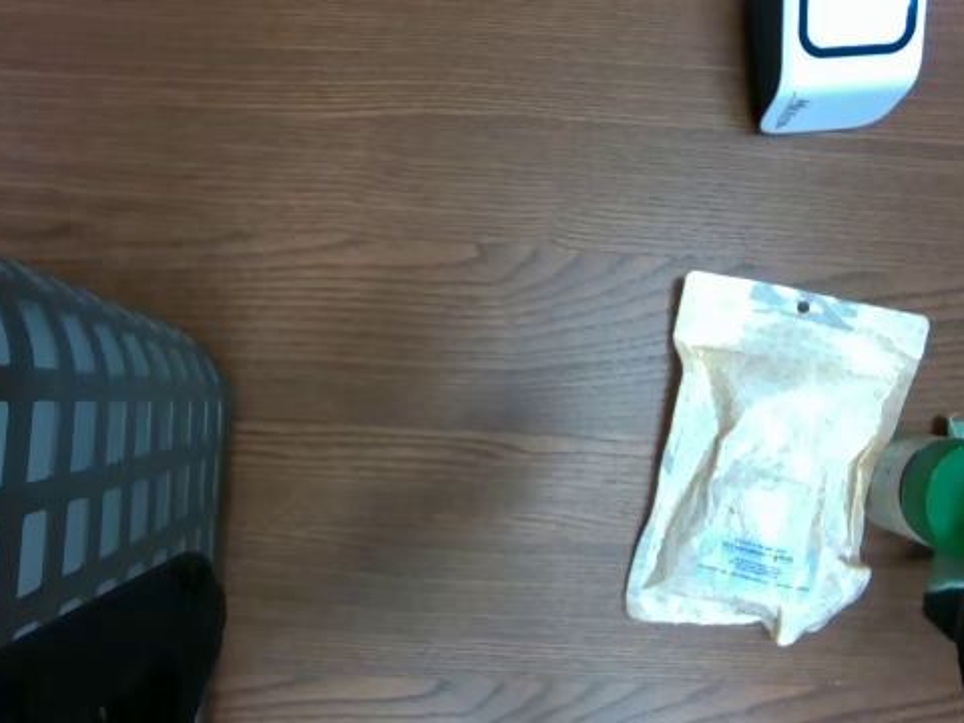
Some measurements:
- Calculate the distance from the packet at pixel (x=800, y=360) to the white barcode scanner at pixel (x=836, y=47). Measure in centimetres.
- 18.9 centimetres
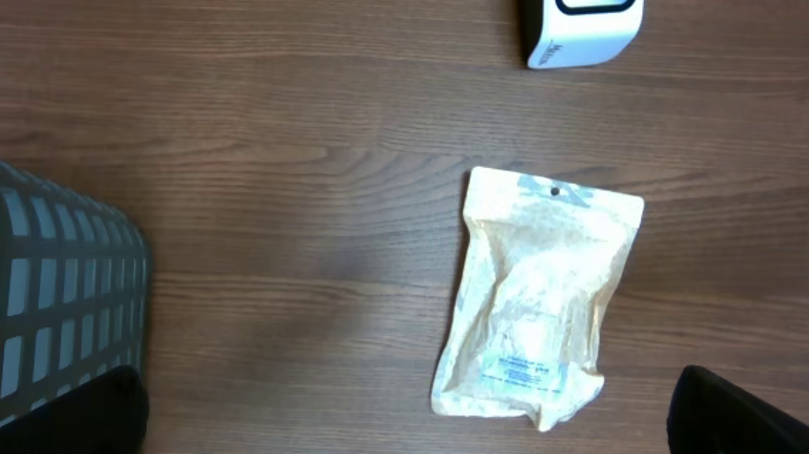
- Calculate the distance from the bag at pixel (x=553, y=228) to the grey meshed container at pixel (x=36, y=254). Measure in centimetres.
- 38.0 centimetres
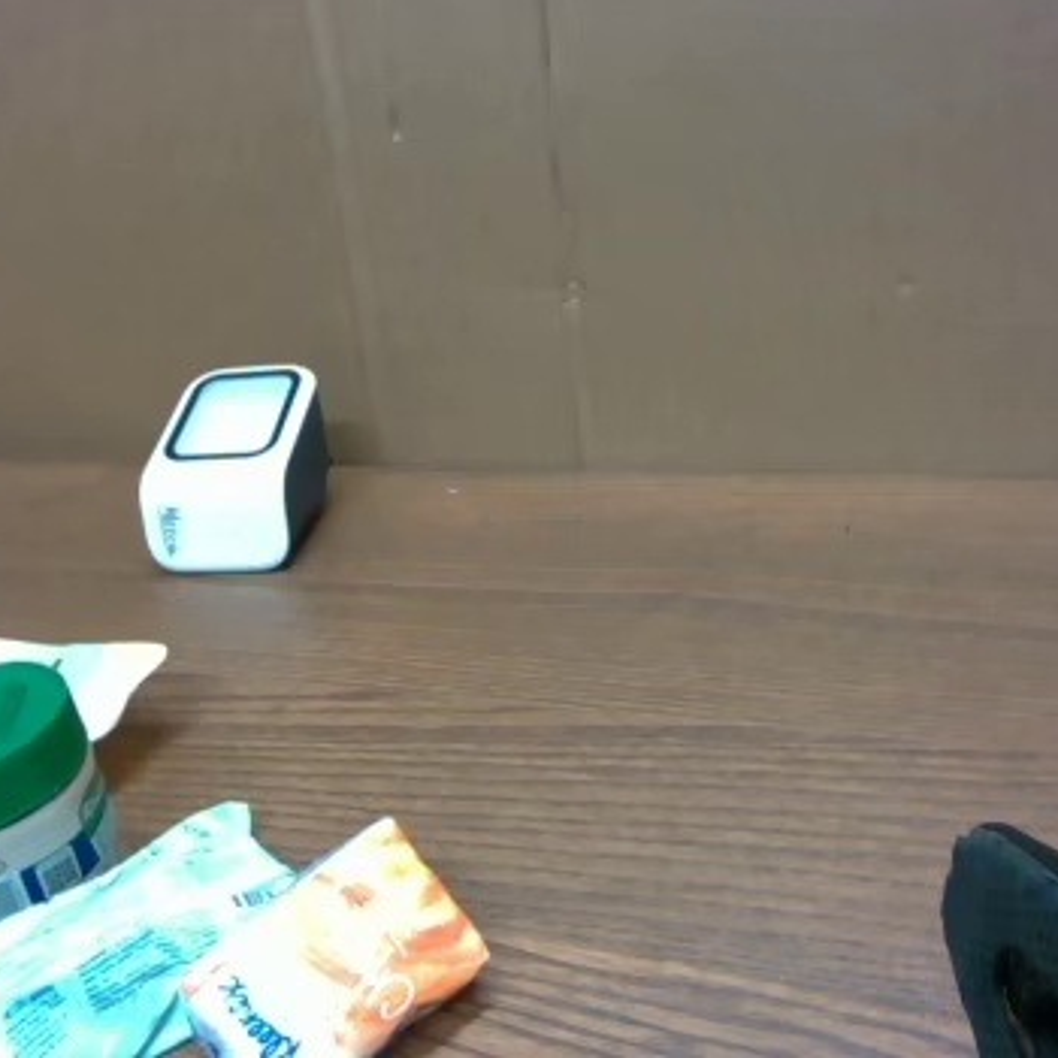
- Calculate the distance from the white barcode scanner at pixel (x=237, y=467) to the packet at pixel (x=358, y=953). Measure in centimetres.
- 33.9 centimetres
